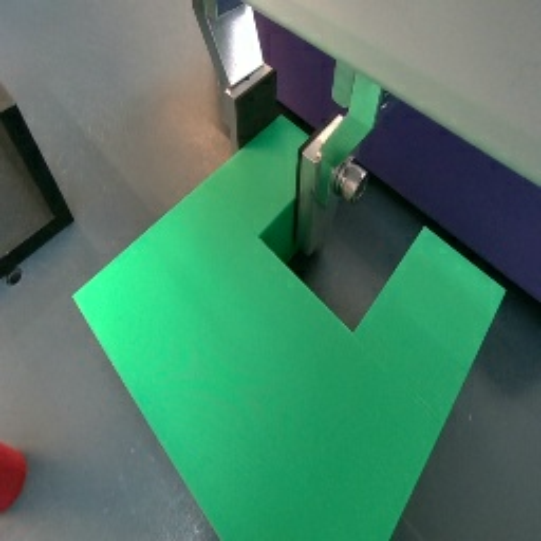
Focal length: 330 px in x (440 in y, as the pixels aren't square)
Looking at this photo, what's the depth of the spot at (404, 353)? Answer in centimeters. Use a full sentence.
The range from the camera to the spot at (404, 353) is 9.8 centimeters.
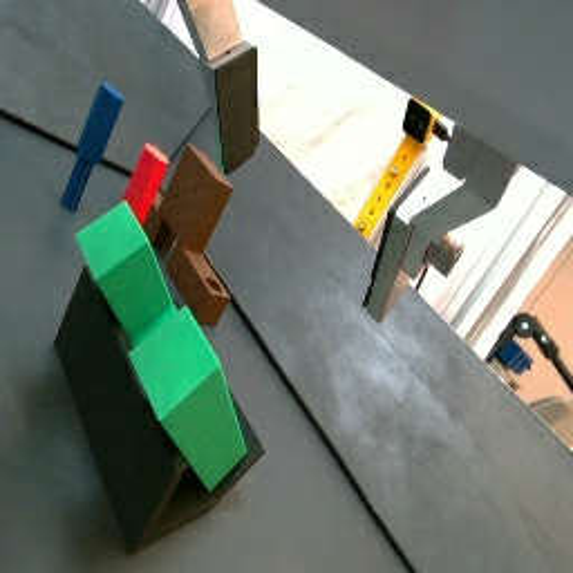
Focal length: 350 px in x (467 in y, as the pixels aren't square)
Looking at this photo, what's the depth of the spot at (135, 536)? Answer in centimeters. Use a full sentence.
The range from the camera to the spot at (135, 536) is 17.3 centimeters.
